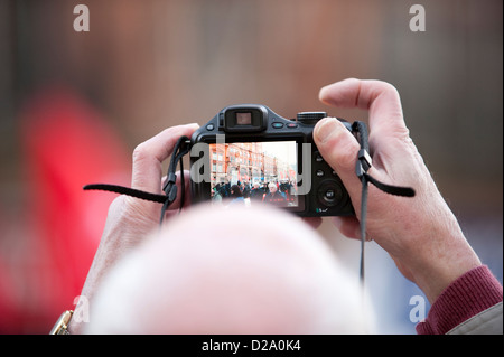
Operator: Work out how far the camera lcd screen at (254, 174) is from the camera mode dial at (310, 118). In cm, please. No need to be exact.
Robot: 6 centimeters
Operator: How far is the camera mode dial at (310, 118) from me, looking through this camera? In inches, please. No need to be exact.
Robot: 13 inches
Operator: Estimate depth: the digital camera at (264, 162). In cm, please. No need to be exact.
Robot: 31 centimeters
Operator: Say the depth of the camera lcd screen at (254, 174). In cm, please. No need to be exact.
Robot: 31 centimeters
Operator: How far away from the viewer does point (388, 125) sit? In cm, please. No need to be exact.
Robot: 32 centimeters
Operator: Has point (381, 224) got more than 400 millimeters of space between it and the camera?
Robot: no
